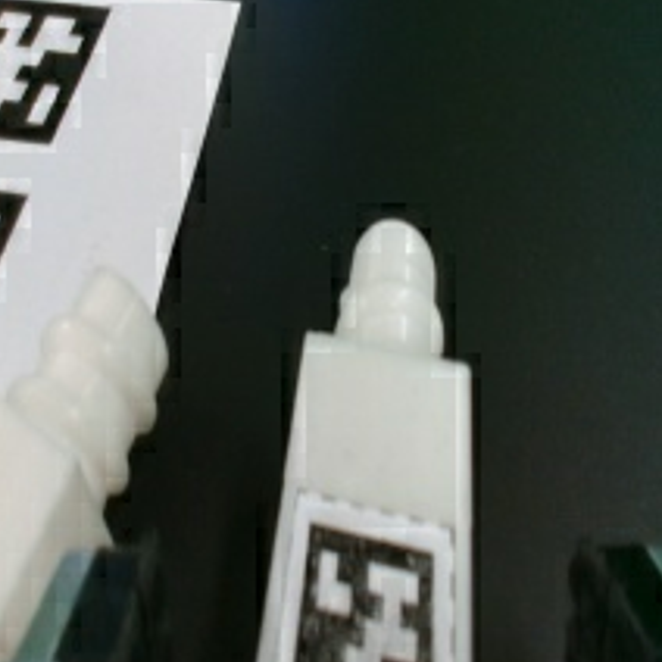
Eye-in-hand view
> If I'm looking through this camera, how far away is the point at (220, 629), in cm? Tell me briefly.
About 10.4 centimetres from the camera.
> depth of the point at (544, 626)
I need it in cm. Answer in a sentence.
It's about 10.4 centimetres away.
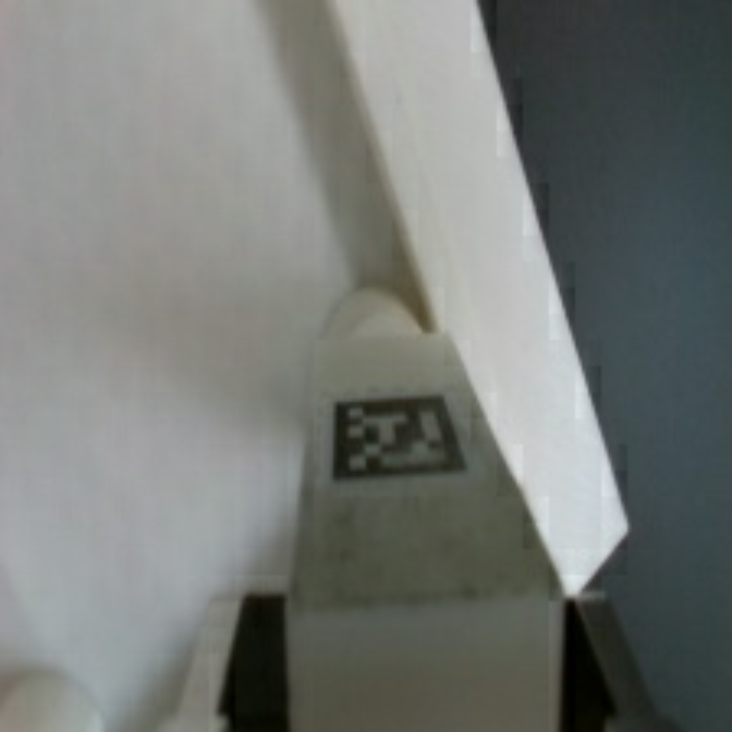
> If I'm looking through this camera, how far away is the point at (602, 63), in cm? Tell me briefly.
About 14.7 centimetres from the camera.
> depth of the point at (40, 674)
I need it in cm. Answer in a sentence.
It's about 15.1 centimetres away.
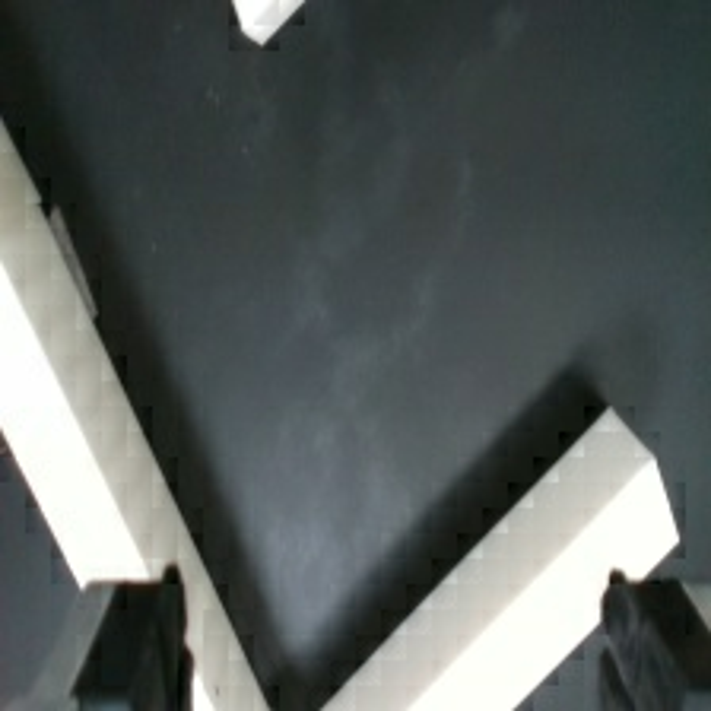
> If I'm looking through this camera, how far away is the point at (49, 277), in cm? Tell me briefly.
About 16.5 centimetres from the camera.
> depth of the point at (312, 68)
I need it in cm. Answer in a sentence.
It's about 17.1 centimetres away.
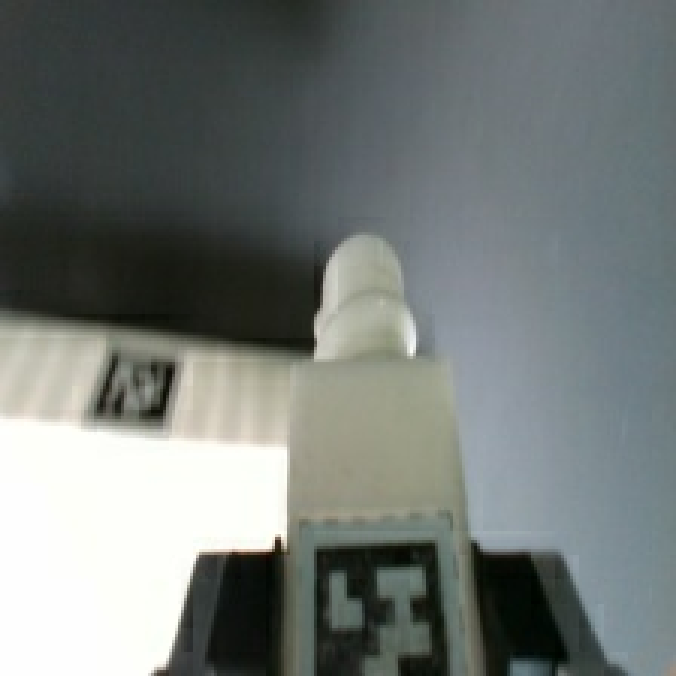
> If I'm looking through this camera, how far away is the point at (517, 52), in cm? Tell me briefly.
About 14.4 centimetres from the camera.
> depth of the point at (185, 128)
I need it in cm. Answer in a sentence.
It's about 14.3 centimetres away.
